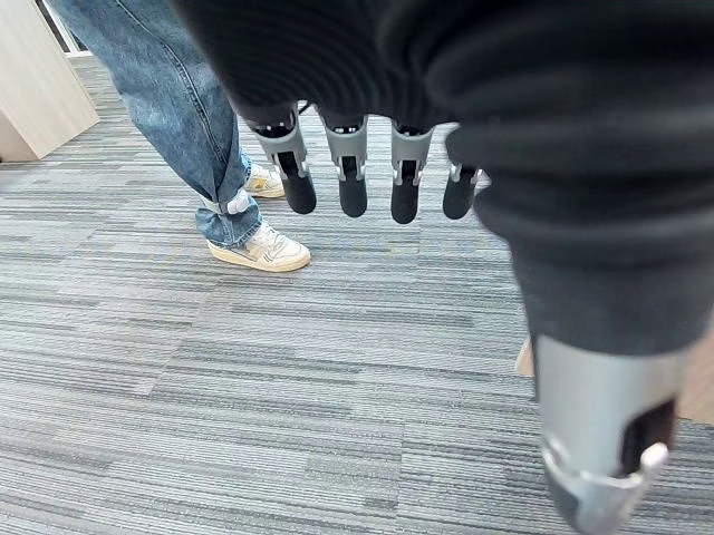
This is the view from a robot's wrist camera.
Query: Is it the case that the surface at (x=678, y=216) is closer to the camera than the surface at (x=59, y=226)?
A) No
B) Yes
Result: B
Query: Is it the case that the surface at (x=378, y=240) is closer to the camera than the surface at (x=657, y=338)?
A) Yes
B) No
Result: B
Query: Is it the case that the surface at (x=440, y=441) is closer to the camera than the surface at (x=196, y=239)?
A) No
B) Yes
Result: B
Query: Next, the distance between the surface at (x=59, y=226) and the surface at (x=378, y=240).
A) 520 mm
B) 882 mm
Result: B
